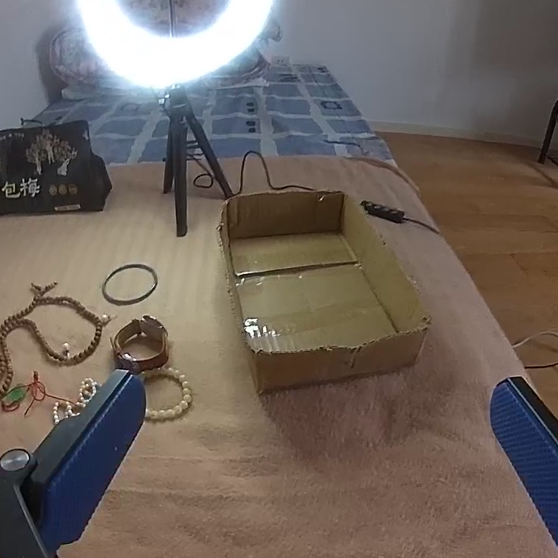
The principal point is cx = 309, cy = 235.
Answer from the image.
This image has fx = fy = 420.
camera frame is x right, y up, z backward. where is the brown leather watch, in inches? (-6.8, -3.2, -15.7)
